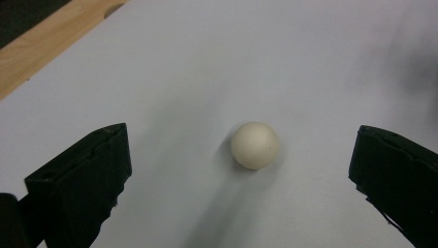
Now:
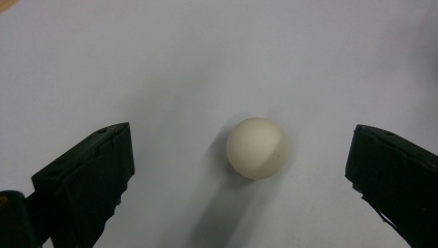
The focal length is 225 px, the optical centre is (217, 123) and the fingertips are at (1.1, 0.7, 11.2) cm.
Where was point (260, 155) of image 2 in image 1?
[256, 148]
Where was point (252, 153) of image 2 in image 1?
[249, 147]
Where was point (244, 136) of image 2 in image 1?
[243, 135]
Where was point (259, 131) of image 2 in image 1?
[255, 131]
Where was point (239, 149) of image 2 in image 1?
[239, 145]
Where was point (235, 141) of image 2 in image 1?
[236, 140]
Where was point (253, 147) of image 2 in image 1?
[250, 142]
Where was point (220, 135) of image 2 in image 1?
[226, 139]
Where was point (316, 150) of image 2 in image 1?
[306, 149]
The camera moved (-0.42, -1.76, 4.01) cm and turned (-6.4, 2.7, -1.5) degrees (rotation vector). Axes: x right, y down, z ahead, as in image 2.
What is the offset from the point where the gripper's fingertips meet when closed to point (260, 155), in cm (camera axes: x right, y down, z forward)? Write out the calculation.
In image 1: (256, 148)
Lens distortion: small
Corrected for the turn = (256, 148) rotated by (6.4, -2.7, 1.5) degrees = (245, 124)
Shift in y = 124 - 155 = -31 px
Pixels from centre = 124 - 123 = 1 px
Depth = (focal length * move down - pixels from centre * move ahead) / shift = (225 * (-1.76) - 1 * 4.01) / (-31) = (-396 - 4.01) / (-31) = -400.01 / (-31) = 12.9 cm
Right of the camera = (x - centre x) * depth / focal length = (260 - 217) * 12.9 / 225 = 2.5 cm
Down from the camera = (y - centre y) * depth / focal length = (155 - 123) * 12.9 / 225 = 1.8 cm
From the fingertips = (right, down, depth) - fingertips = (2.5, 1.8, 12.9) - (1.1, 0.7, 11.2) = (1.4, 1.1, 1.7) cm
Between the fingers? maybe
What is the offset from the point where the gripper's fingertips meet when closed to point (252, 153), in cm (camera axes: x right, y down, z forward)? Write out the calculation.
In image 1: (249, 147)
Lens distortion: small
Corrected for the turn = (249, 147) rotated by (6.4, -2.7, 1.5) degrees = (238, 122)
Shift in y = 122 - 153 = -31 px
Pixels from centre = 122 - 123 = -1 px
Depth = (focal length * move down - pixels from centre * move ahead) / shift = (225 * (-1.76) - (-1) * 4.01) / (-31) = (-396 - (-4.01)) / (-31) = -391.99 / (-31) = 12.6 cm
Right of the camera = (x - centre x) * depth / focal length = (252 - 217) * 12.6 / 225 = 2.0 cm
Down from the camera = (y - centre y) * depth / focal length = (153 - 123) * 12.6 / 225 = 1.7 cm
From the fingertips = (right, down, depth) - fingertips = (2.0, 1.7, 12.6) - (1.1, 0.7, 11.2) = (0.9, 1.0, 1.4) cm
Between the fingers? maybe
